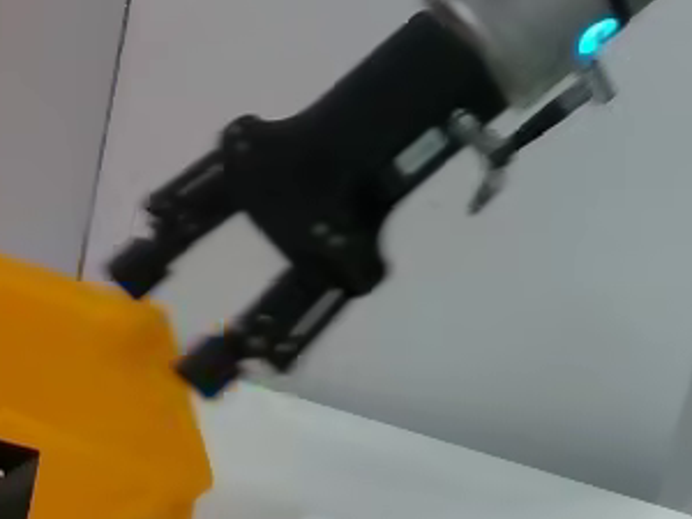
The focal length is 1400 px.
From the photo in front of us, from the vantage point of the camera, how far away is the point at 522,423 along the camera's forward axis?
2.967 ft

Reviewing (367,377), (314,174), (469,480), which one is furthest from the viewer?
(367,377)

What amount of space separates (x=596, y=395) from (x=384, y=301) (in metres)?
0.150

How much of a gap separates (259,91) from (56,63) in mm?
129

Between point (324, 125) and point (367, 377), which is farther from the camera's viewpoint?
point (367, 377)

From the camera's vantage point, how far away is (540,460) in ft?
2.971

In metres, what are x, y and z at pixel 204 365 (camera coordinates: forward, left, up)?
(0.543, 0.055, -0.041)

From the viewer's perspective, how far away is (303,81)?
35.47 inches

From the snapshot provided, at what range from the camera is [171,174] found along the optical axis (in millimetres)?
930

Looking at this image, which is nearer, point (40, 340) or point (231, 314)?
point (40, 340)

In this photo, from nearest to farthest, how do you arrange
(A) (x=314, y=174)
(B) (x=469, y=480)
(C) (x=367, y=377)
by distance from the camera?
(A) (x=314, y=174)
(B) (x=469, y=480)
(C) (x=367, y=377)

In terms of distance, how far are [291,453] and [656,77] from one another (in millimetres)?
317

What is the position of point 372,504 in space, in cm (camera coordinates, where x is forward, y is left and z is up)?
(74.0, -1.4, -13.0)

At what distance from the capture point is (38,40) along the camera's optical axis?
82.1 centimetres

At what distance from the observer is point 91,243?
0.950 metres

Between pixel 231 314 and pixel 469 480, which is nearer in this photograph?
pixel 469 480

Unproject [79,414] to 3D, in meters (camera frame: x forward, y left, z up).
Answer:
(0.563, 0.105, -0.062)

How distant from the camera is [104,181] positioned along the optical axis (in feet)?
3.085

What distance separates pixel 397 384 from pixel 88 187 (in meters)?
0.239

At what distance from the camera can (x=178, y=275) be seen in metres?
0.938

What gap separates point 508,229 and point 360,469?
0.193m

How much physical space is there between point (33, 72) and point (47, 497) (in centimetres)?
33.4

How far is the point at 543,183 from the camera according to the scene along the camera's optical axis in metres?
0.877
